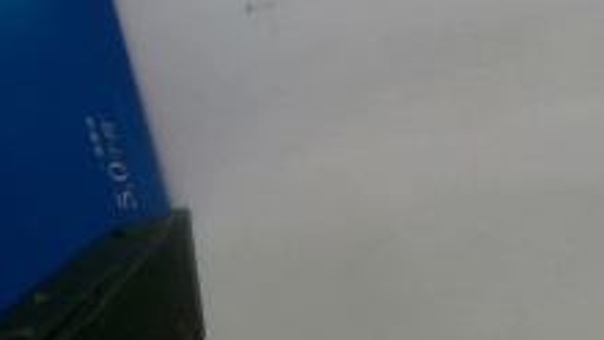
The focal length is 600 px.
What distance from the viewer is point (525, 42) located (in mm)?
207

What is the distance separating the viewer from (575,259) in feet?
0.689

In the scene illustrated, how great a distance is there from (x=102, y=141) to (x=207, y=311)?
8.1cm

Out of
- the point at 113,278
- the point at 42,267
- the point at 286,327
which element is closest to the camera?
the point at 113,278

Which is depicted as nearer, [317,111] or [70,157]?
[70,157]

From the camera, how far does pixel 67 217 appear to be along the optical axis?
0.192 m

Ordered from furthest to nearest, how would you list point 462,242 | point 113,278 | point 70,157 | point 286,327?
point 286,327
point 462,242
point 70,157
point 113,278

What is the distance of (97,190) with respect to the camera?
20.8cm

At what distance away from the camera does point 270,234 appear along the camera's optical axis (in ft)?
0.791

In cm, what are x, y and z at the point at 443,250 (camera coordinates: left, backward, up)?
(-5.5, -22.3, -3.1)

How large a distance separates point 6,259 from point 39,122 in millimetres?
44

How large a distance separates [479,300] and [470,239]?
0.024 m

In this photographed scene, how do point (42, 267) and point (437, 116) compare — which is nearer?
point (42, 267)

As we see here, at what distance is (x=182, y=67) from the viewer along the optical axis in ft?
0.796

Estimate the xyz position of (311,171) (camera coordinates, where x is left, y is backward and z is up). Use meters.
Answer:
(-0.005, -0.234, -0.001)

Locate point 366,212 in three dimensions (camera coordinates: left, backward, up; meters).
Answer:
(-0.026, -0.230, -0.017)

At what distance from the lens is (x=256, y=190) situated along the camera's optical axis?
0.789 ft

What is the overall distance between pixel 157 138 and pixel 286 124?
53 millimetres

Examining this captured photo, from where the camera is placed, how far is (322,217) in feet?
0.769

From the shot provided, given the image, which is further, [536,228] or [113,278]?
[536,228]

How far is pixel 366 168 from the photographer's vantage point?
228 mm

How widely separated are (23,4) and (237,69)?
0.236ft

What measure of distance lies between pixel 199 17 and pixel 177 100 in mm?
33
